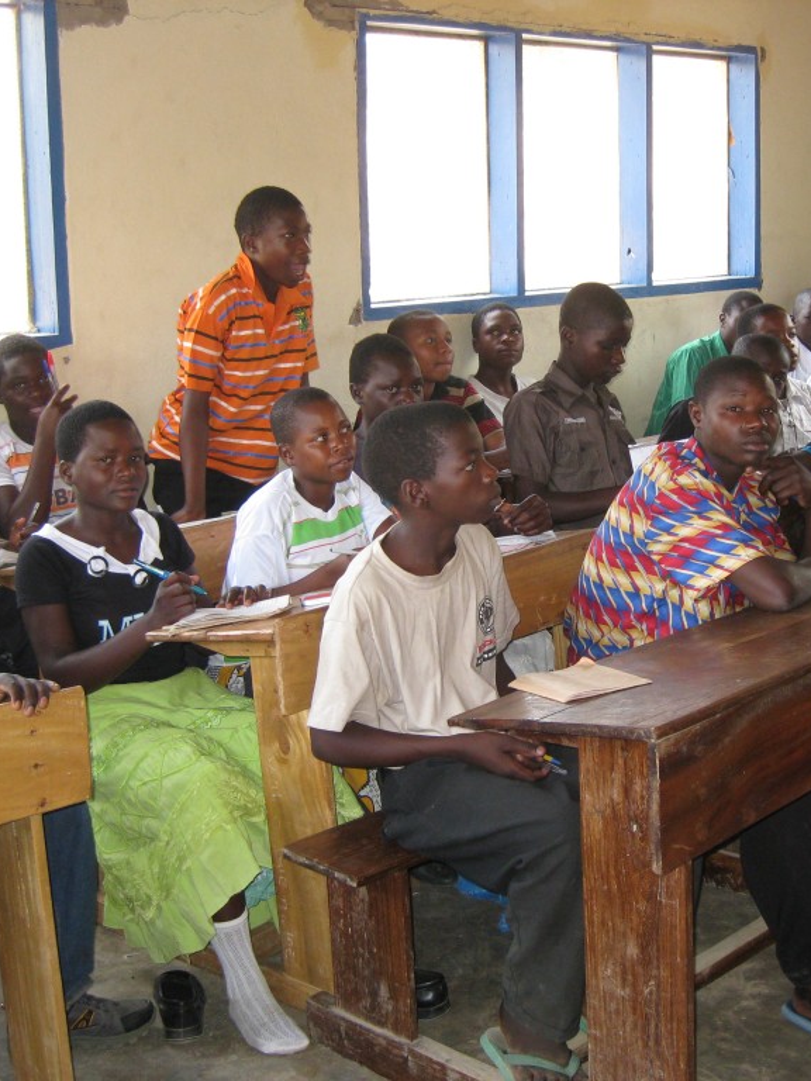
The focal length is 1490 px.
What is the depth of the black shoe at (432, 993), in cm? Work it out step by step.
Opposite edges: (430, 969), (430, 1019)
True size parallel to the image plane: about 10.7 cm
Size in pixels = 1019 - 969 = 50 px
Distance = focal length * true size / size in pixels = 1490 * 10.7 / 50 = 318.9 cm
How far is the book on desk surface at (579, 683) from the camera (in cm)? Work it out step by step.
Opposite edges: (508, 685), (649, 682)
True size parallel to the image plane: about 23.8 cm
Size in pixels = sqrt((649 - 508)^2 + (685 - 682)^2) = 141 px
Distance = focal length * true size / size in pixels = 1490 * 23.8 / 141 = 251.5 cm
